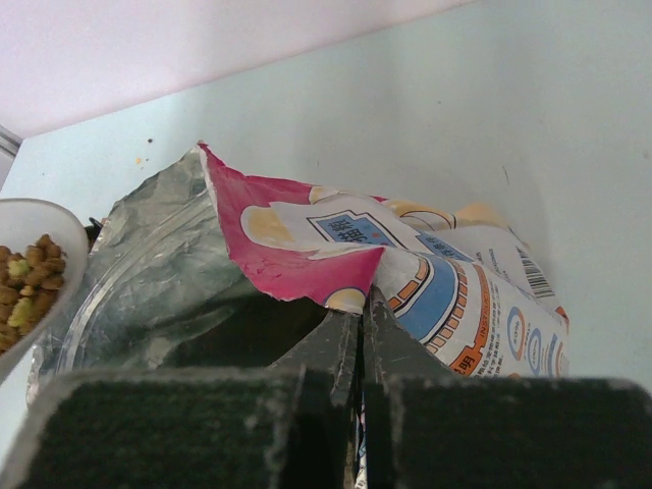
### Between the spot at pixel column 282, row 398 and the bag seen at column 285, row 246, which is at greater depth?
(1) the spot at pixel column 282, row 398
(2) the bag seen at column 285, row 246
2

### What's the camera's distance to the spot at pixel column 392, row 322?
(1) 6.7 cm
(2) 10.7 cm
2

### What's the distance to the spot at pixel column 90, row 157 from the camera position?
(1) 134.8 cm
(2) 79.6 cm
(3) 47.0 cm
2

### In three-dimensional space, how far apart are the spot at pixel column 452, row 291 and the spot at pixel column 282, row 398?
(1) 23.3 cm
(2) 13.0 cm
2

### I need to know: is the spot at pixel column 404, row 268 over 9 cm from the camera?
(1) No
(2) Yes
2

